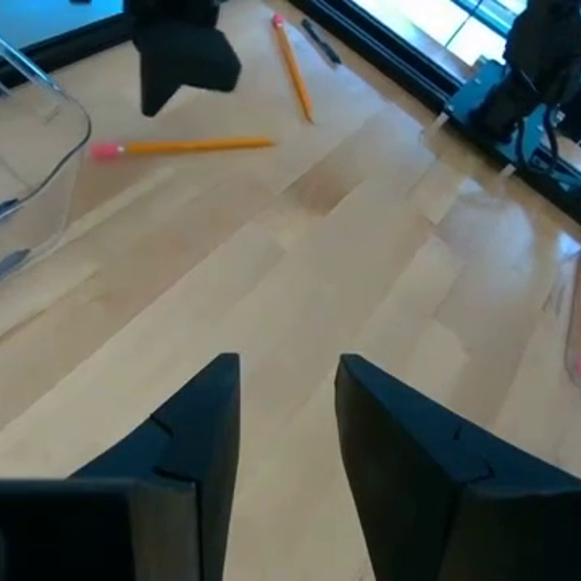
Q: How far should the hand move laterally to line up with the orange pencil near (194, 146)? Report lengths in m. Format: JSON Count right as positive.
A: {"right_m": -0.055}
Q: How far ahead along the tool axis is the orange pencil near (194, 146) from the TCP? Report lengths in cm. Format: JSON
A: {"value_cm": 43.3}
